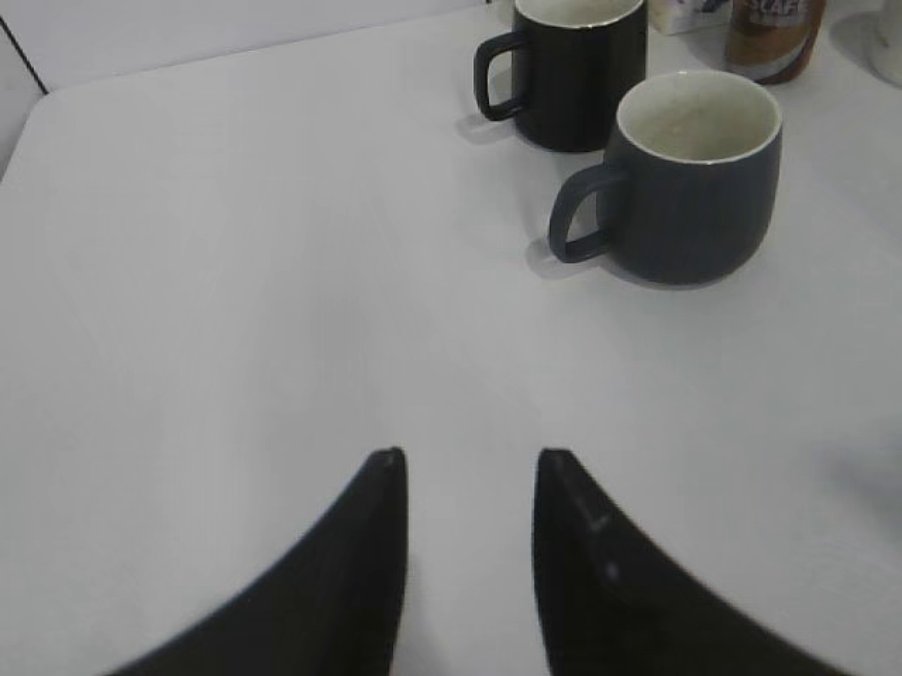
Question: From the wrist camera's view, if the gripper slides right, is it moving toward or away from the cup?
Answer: toward

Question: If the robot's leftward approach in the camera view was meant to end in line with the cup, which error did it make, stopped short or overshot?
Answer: overshot

